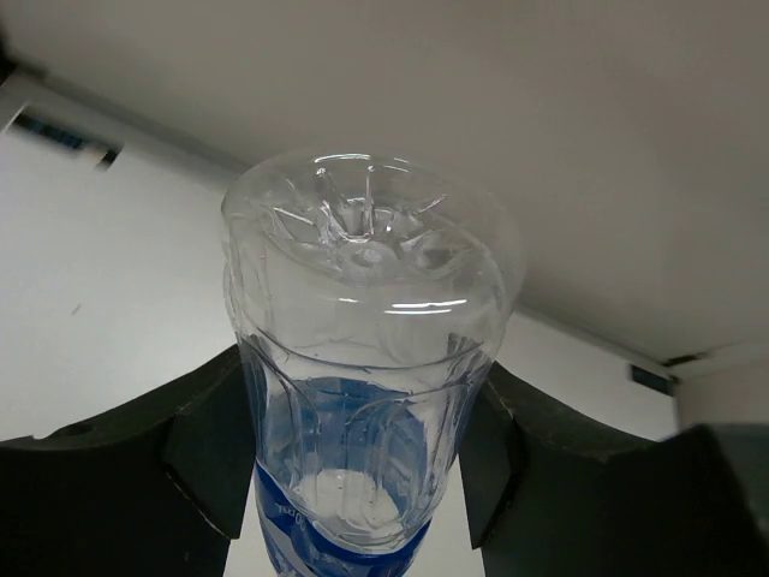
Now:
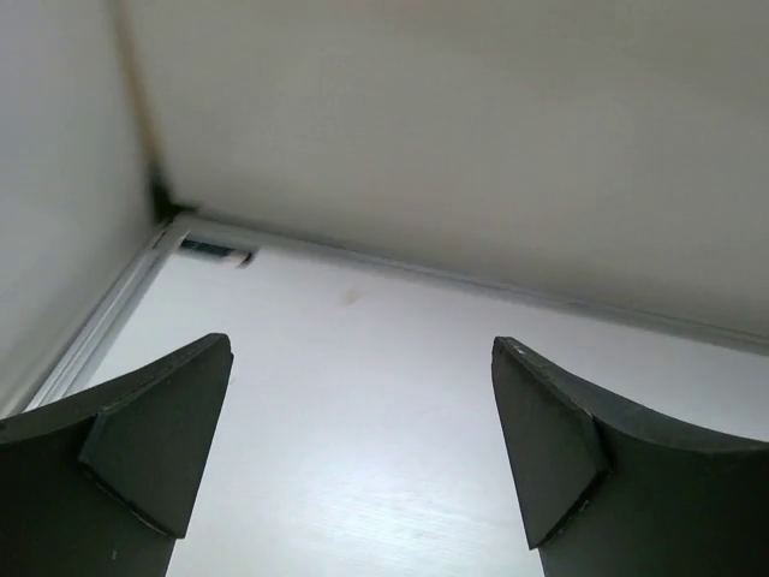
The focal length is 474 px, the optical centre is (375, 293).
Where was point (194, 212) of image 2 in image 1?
[38, 77]
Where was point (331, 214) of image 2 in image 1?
[218, 128]
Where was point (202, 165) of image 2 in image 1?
[53, 22]
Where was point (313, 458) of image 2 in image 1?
hidden
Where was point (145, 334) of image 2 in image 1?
out of view
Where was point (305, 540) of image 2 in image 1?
hidden
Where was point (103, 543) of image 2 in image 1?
on the gripper
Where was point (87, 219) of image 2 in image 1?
out of view
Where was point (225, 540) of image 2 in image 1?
hidden
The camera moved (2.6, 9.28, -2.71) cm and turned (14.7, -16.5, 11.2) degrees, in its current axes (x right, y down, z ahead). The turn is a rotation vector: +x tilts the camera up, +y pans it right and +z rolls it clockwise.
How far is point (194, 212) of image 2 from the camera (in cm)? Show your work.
In image 1: (38, 77)
Lens distortion: small
With the camera's turn undone = (38, 77) rotated by (-14.7, 16.5, -11.2) degrees = (208, 273)
Parallax in y = 273 − 212 = 61 px
Pixels from centre = 273 − 293 = -20 px
Depth = (focal length × move down − pixels from centre × move ahead) ÷ parallax = (474 × 9.28 − (-20) × (-2.71)) ÷ 61 = (4398.72 − 54.2) ÷ 61 = 4344.52 ÷ 61 = 71.2 cm
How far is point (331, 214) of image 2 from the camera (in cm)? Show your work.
In image 1: (218, 128)
Lens distortion: small
With the camera's turn undone = (218, 128) rotated by (-14.7, 16.5, -11.2) degrees = (349, 278)
Parallax in y = 278 − 214 = 64 px
Pixels from centre = 278 − 293 = -15 px
Depth = (focal length × move down − pixels from centre × move ahead) ÷ parallax = (474 × 9.28 − (-15) × (-2.71)) ÷ 64 = (4398.72 − 40.65) ÷ 64 = 4358.07 ÷ 64 = 68.1 cm
